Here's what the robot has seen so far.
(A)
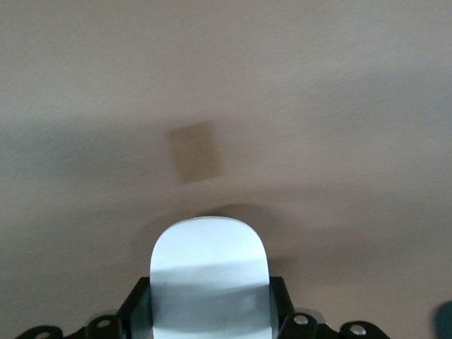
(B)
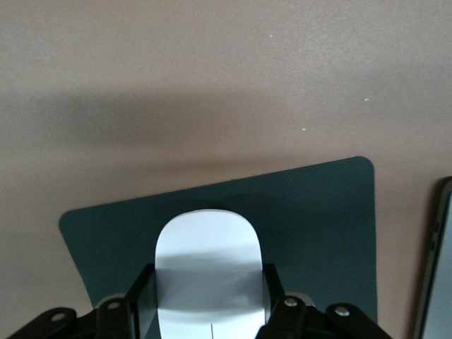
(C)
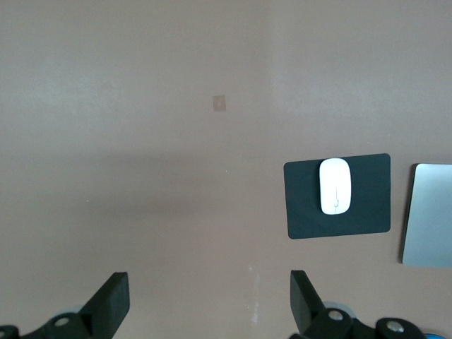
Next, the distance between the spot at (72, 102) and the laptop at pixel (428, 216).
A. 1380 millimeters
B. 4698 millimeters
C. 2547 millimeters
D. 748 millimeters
D
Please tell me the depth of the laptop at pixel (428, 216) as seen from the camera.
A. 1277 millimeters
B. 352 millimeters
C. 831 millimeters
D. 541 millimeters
D
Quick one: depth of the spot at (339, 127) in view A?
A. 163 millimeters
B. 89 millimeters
A
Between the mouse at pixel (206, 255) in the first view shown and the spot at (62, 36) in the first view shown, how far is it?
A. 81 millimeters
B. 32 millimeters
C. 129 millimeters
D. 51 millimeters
C
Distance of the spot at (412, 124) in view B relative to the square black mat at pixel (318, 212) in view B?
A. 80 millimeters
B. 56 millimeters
A
